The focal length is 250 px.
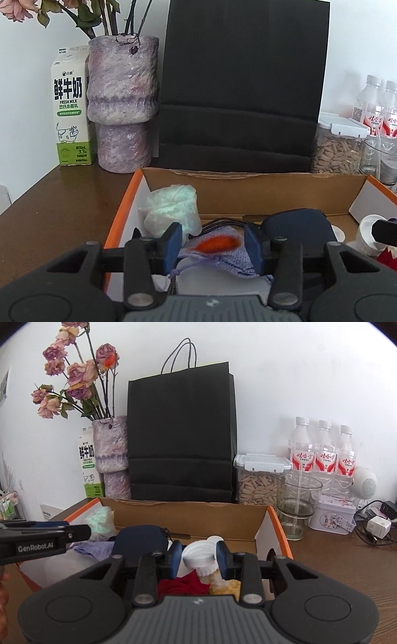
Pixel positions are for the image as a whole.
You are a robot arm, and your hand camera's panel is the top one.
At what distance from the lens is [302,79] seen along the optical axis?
0.346 m

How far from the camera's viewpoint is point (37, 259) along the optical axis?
0.227 m

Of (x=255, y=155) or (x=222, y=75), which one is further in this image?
(x=255, y=155)

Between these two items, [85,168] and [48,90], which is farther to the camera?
[48,90]

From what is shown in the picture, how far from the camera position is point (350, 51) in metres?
0.415

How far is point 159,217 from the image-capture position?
224 millimetres

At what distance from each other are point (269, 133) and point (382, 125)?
0.281m

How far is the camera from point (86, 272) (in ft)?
0.234

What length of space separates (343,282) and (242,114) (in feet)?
1.129

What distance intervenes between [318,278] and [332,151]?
293mm

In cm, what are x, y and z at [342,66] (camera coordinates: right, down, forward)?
(30.1, -20.5, 43.1)

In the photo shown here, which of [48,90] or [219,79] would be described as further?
[48,90]

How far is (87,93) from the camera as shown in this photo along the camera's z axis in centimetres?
39.5

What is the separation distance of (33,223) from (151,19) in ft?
1.365

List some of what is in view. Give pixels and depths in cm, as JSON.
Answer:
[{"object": "box", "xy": [249, 189], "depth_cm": 31.0}, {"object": "lilac pouch", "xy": [219, 260], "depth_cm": 16.6}, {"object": "black paper bag", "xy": [242, 85], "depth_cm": 36.7}]

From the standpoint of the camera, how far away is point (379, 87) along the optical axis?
16.11 inches

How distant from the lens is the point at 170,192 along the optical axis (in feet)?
0.789

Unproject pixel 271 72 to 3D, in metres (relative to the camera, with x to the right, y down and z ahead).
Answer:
(0.111, -0.138, 0.353)
